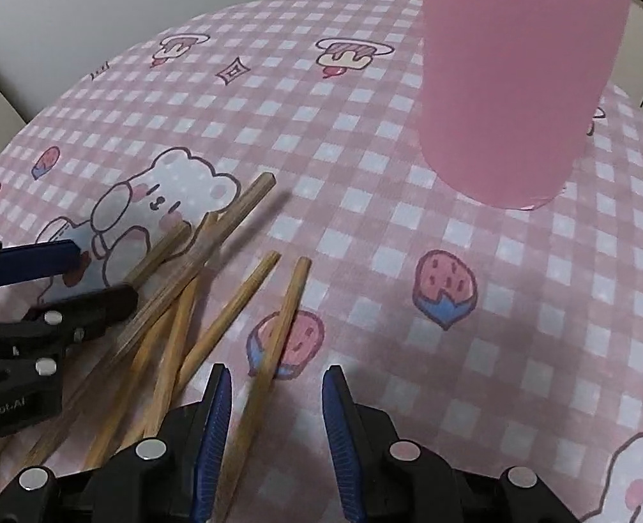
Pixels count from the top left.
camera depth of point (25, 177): 0.23 m
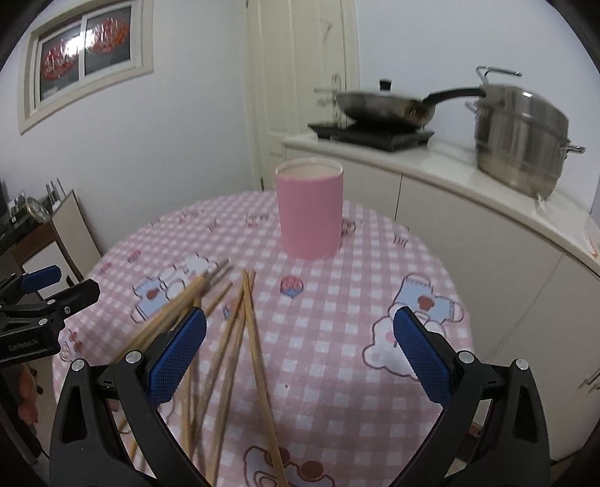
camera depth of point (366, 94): 0.49 m
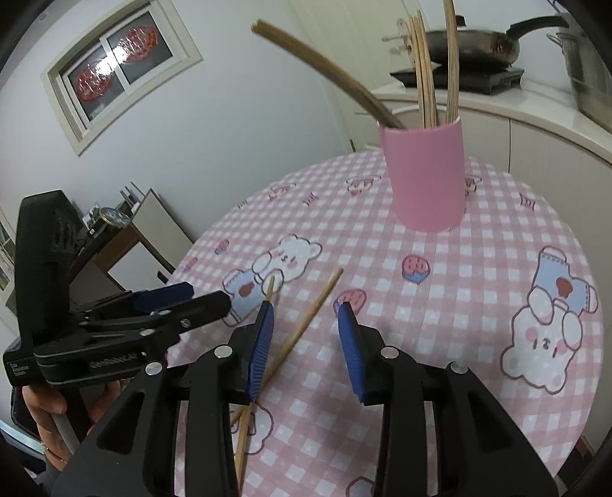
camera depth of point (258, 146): 1.49 m
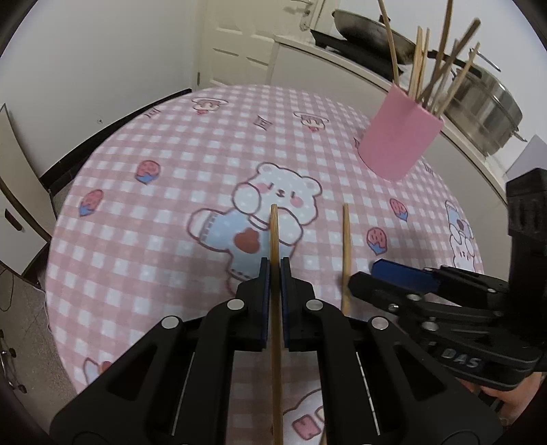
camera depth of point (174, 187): 0.17 m
